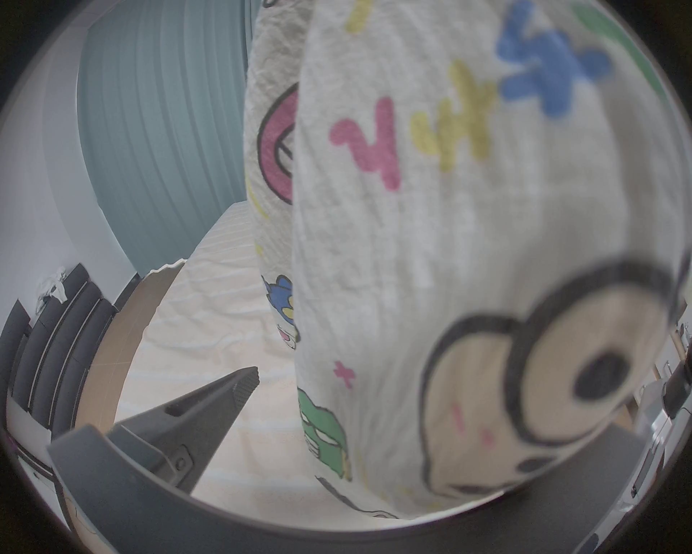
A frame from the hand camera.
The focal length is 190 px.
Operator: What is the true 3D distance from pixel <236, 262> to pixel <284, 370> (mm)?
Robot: About 386 mm, straight-line.
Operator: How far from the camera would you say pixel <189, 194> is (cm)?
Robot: 108.2 cm, roughly.
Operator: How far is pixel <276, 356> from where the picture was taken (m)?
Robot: About 0.276 m from the camera.
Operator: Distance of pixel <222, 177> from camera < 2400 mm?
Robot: Yep.
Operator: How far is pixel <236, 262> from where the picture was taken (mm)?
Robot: 507 mm, roughly.
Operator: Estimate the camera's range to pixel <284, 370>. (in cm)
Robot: Its depth is about 25.8 cm.
